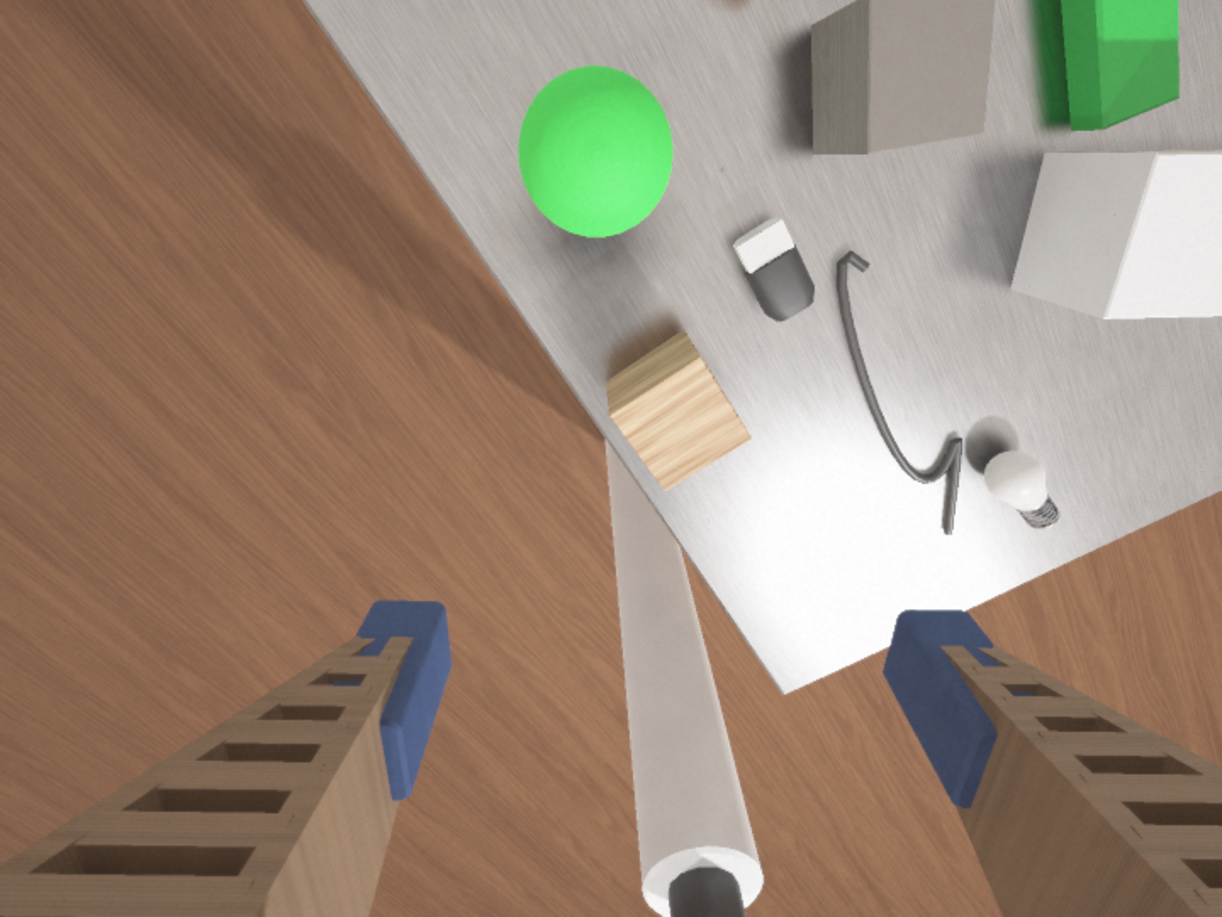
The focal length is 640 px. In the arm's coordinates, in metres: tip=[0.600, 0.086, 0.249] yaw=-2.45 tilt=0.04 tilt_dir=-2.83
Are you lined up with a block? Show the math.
Block: pixel (674, 411)
Going straight down, the gripper lands at: (608, 301)
Offset right in the picture ≈ 0.028 m
Offset up in the picture ≈ -0.038 m
Picture right, in the arm's axes = (cos(yaw), sin(yaw)) = (cos(-2.45), sin(-2.45)) = (-0.770, -0.638)
Picture up, in the arm's axes = (-sin(yaw), cos(yaw)) = (0.638, -0.770)
Move = offset right × picture right + offset up × picture up = 0.028 × (-0.770, -0.638) + (-0.038) × (0.638, -0.770) = (-0.046, 0.011) m
Target = tip + move = (0.600, 0.086) + (-0.046, 0.011) = (0.554, 0.097) m
Length of the move = √((-0.046)² + 0.011²) = 0.047 m
Lined up (within 0.02 m)? 0.047 ≥ 0.02, so no
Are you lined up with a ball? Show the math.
Ball: pixel (594, 151)
Going straight down, the gripper lands at: (608, 301)
Offset right in the picture ≈ -0.008 m
Offset up in the picture ≈ 0.064 m
Picture right, in the arm's axes = (cos(yaw), sin(yaw)) = (cos(-2.45), sin(-2.45)) = (-0.770, -0.638)
Picture up, in the arm's axes = (-sin(yaw), cos(yaw)) = (0.638, -0.770)
Move = offset right × picture right + offset up × picture up = -0.008 × (-0.770, -0.638) + 0.064 × (0.638, -0.770) = (0.047, -0.044) m
Target = tip + move = (0.600, 0.086) + (0.047, -0.044) = (0.647, 0.042) m
Length of the move = √(0.047² + (-0.044)²) = 0.064 m
Lined up (within 0.02 m)? 0.064 ≥ 0.02, so no
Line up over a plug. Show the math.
Plug: pixel (776, 270)
Going straight down, the gripper lands at: (608, 301)
Offset right in the picture ≈ 0.074 m
Offset up in the picture ≈ 0.018 m
Picture right, in the arm's axes = (cos(yaw), sin(yaw)) = (cos(-2.45), sin(-2.45)) = (-0.770, -0.638)
Picture up, in the arm's axes = (-sin(yaw), cos(yaw)) = (0.638, -0.770)
Move = offset right × picture right + offset up × picture up = 0.074 × (-0.770, -0.638) + 0.018 × (0.638, -0.770) = (-0.045, -0.061) m
Target = tip + move = (0.600, 0.086) + (-0.045, -0.061) = (0.555, 0.025) m
Length of the move = √((-0.045)² + (-0.061)²) = 0.076 m
Lined up to begin with (within 0.02 m)? 0.076 ≥ 0.02, so no
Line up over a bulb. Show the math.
Bulb: pixel (1022, 488)
Going straight down, the gripper lands at: (608, 301)
Offset right in the picture ≈ 0.212 m
Offset up in the picture ≈ -0.087 m
Picture right, in the arm's axes = (cos(yaw), sin(yaw)) = (cos(-2.45), sin(-2.45)) = (-0.770, -0.638)
Picture up, in the arm's axes = (-sin(yaw), cos(yaw)) = (0.638, -0.770)
Move = offset right × picture right + offset up × picture up = 0.212 × (-0.770, -0.638) + (-0.087) × (0.638, -0.770) = (-0.219, -0.068) m
Target = tip + move = (0.600, 0.086) + (-0.219, -0.068) = (0.381, 0.018) m
Length of the move = √((-0.219)² + (-0.068)²) = 0.229 m
Lined up to begin with (within 0.02 m)? 0.229 ≥ 0.02, so no
